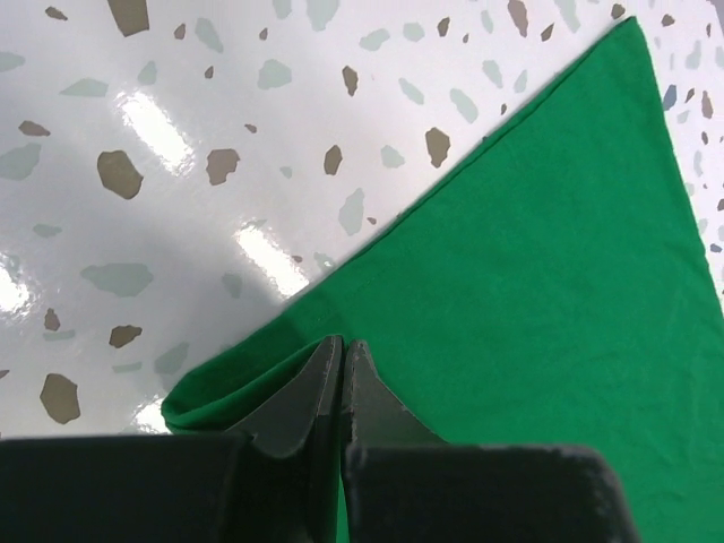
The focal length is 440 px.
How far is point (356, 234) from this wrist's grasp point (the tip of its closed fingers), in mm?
81

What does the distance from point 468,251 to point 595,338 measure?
0.412 ft

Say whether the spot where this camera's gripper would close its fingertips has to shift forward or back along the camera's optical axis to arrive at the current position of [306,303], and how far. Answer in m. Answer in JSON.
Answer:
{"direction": "forward", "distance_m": 0.061}

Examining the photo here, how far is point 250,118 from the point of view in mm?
189

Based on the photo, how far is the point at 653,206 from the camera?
305mm

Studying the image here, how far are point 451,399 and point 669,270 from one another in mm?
201

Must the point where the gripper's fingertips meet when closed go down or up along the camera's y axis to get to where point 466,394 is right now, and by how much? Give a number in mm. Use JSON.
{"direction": "down", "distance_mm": 45}

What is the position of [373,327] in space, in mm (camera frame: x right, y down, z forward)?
(2, 27, 225)

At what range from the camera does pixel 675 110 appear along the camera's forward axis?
0.304m

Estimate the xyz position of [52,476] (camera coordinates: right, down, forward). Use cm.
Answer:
(-2.3, 1.5, 3.1)

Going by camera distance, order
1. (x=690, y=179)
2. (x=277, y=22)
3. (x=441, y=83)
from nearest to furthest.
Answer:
(x=277, y=22) < (x=441, y=83) < (x=690, y=179)

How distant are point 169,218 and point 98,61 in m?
0.062

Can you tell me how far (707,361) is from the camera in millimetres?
357

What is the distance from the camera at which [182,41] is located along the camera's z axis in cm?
17.4

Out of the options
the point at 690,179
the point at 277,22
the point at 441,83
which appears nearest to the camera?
the point at 277,22

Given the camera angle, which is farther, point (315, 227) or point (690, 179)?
point (690, 179)

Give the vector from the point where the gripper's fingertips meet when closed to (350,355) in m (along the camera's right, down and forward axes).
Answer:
(0.003, -0.002, -0.025)

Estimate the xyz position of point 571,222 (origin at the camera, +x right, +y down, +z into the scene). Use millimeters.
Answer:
(127, -33, 275)

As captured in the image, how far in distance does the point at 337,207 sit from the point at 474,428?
156mm

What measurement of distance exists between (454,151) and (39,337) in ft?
0.672

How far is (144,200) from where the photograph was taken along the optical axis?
17.6cm

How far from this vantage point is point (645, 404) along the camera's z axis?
0.331 meters

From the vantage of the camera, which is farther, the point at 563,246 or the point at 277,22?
the point at 563,246

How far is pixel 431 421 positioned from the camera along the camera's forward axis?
9.80 inches

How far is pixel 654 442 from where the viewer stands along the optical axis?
34.2 cm

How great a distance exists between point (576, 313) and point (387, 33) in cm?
20.5

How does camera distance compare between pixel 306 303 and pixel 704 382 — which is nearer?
pixel 306 303
